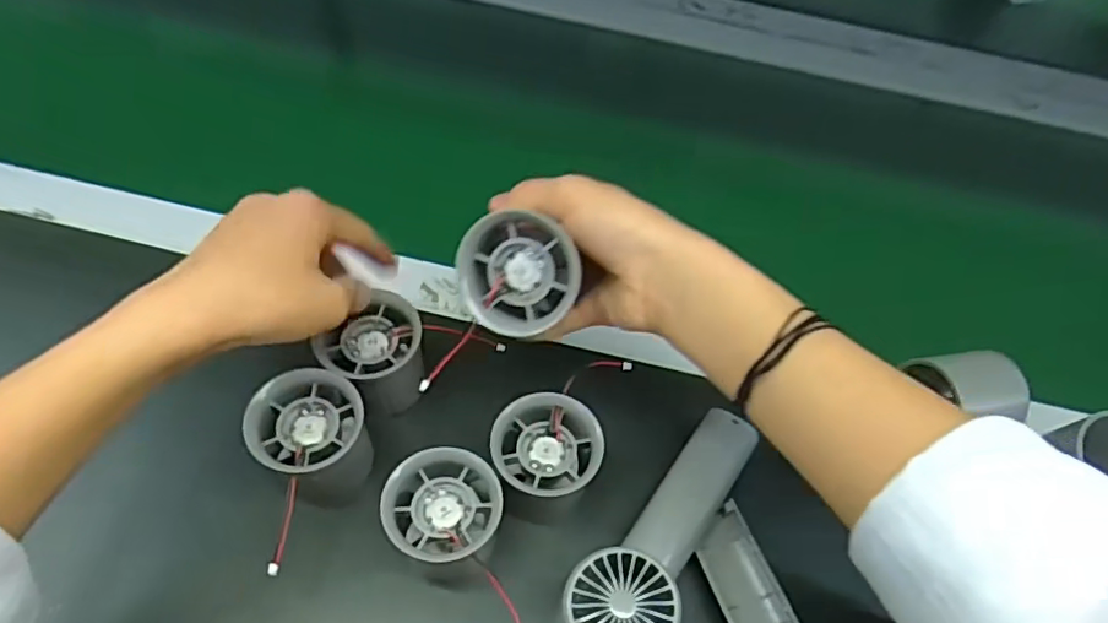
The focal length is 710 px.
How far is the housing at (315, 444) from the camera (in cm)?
37.5
